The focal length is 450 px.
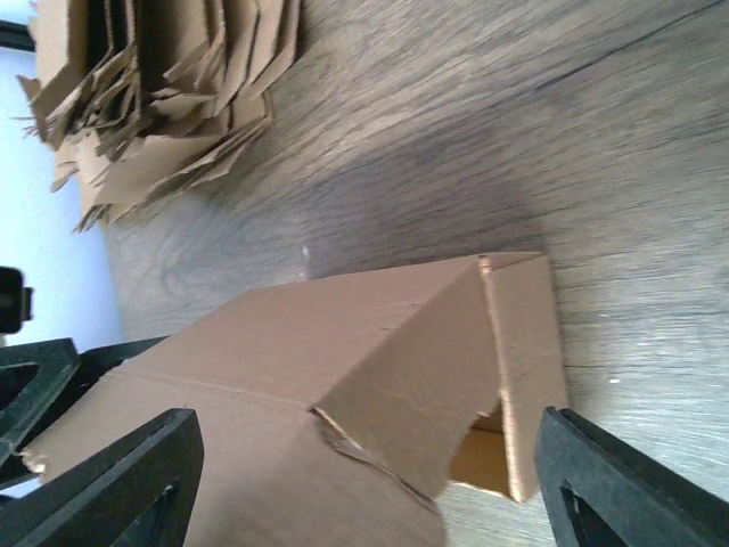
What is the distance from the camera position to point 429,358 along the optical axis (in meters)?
0.136

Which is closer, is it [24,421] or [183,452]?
[183,452]

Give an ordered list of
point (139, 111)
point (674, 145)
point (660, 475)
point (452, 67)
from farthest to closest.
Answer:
1. point (139, 111)
2. point (452, 67)
3. point (674, 145)
4. point (660, 475)

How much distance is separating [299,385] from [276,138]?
253 mm

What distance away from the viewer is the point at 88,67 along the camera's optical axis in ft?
1.061

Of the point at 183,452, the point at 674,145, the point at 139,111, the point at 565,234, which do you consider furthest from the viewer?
the point at 139,111

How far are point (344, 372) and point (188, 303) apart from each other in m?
0.418

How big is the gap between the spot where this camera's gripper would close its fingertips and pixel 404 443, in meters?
0.030

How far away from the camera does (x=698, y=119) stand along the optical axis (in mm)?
154

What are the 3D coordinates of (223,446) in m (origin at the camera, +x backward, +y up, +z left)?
(-0.115, -0.045, 0.036)

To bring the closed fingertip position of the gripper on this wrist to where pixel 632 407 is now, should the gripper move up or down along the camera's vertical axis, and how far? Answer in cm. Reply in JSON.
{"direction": "down", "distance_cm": 2.1}

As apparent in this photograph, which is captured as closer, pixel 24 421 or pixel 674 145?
pixel 674 145

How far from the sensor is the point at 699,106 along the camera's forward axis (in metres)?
0.153

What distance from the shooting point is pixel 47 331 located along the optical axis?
675 millimetres

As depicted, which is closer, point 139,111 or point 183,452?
point 183,452

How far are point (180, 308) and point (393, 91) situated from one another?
37.4 centimetres

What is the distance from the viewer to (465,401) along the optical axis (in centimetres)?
14.3

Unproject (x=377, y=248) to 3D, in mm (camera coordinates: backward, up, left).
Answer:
(-274, 15, -9)

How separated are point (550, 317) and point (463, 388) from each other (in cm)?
7.0

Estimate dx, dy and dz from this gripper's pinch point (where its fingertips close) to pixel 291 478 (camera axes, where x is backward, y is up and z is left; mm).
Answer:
(0, -10, 17)

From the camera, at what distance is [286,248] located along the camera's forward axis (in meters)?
0.343

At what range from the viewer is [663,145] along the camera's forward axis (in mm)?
162

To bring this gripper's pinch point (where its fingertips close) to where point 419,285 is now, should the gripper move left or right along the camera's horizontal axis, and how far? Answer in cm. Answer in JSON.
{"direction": "right", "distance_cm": 1.9}

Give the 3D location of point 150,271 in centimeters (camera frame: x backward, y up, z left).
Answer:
(-56.3, 0.2, 26.9)

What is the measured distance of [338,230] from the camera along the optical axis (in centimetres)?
29.7

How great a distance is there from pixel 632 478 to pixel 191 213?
455 millimetres

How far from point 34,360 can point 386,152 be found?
20.8cm
